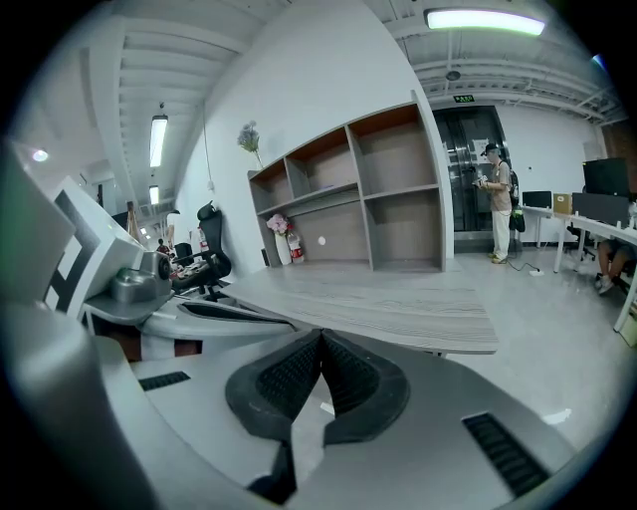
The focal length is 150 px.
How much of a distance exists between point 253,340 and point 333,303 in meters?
0.34

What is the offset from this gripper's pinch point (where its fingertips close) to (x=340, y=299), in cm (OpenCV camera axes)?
(6.2, 6.9, 30.7)

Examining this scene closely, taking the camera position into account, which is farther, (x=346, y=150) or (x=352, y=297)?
(x=346, y=150)

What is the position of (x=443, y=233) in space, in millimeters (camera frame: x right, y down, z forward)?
(379, -71, 389)

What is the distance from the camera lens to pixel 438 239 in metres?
0.48

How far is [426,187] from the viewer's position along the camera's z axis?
1.215 feet

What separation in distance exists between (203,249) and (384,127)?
1533 mm

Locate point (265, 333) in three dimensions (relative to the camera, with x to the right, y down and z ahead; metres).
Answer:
(-0.038, 0.051, 0.090)

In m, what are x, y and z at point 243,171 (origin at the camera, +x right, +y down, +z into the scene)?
(-0.614, -0.665, 1.009)

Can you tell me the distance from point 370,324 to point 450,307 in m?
0.19

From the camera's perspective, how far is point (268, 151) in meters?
0.82

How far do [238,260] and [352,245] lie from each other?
1.28 metres

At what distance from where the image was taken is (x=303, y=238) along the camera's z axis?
2.862 ft

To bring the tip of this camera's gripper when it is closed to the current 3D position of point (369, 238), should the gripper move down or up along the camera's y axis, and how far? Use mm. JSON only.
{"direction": "up", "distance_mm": 118}

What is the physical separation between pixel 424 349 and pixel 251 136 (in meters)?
1.11

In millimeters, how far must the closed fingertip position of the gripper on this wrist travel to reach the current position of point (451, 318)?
307

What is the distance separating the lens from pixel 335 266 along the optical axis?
0.69m

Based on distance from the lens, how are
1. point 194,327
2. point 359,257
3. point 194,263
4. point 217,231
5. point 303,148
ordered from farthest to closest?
1. point 217,231
2. point 194,263
3. point 359,257
4. point 303,148
5. point 194,327

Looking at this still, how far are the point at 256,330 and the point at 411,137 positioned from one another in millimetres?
708

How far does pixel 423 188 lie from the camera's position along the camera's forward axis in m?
0.38

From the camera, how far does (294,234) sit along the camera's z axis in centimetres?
86.1

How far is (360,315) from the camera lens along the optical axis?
0.33m

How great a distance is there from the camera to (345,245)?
735mm

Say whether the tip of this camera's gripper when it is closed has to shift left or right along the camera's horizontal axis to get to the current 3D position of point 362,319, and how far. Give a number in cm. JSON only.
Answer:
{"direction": "right", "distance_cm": 9.9}

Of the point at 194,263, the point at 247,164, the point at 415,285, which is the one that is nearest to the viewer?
the point at 415,285

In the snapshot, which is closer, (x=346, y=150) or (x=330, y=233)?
(x=346, y=150)

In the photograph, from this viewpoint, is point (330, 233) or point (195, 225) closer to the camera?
point (330, 233)
